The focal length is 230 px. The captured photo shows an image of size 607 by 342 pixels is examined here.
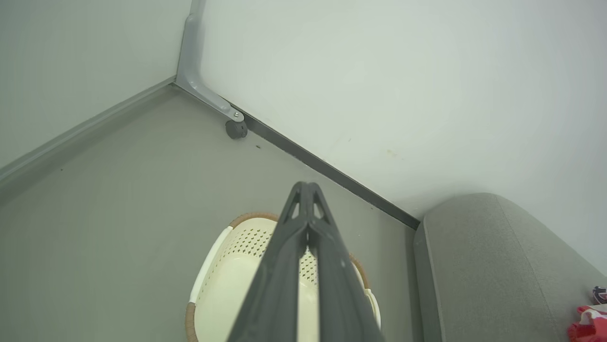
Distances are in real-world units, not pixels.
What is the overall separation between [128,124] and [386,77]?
2.165 feet

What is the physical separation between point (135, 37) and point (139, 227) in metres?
0.379

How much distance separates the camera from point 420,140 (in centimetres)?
66.0

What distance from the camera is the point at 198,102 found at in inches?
28.62

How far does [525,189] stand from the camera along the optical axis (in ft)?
2.208

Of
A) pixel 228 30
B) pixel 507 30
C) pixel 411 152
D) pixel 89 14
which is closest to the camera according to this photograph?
pixel 89 14

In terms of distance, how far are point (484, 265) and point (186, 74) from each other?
912 mm

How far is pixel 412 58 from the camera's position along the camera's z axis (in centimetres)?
53.5

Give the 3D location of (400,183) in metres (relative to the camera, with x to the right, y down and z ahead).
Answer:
(0.327, 0.008, 0.775)

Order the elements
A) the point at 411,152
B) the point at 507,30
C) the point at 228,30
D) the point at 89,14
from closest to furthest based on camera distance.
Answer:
the point at 89,14 < the point at 507,30 < the point at 228,30 < the point at 411,152

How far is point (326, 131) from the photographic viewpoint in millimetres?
716

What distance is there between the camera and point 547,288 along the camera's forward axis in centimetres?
43.5

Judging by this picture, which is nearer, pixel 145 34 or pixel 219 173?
pixel 145 34

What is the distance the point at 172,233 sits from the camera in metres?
0.475

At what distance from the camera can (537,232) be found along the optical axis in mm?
550

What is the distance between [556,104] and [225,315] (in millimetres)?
878

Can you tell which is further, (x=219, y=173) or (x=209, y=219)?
(x=219, y=173)

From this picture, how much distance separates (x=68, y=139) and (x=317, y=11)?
583 millimetres

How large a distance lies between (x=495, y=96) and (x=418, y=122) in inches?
7.11

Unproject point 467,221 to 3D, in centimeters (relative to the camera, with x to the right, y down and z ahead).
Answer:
(45.7, 11.3, 63.2)

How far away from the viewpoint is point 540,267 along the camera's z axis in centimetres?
46.9

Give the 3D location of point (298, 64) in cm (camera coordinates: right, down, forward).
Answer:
(-1.4, -30.8, 60.5)

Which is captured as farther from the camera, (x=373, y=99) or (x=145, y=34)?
(x=373, y=99)
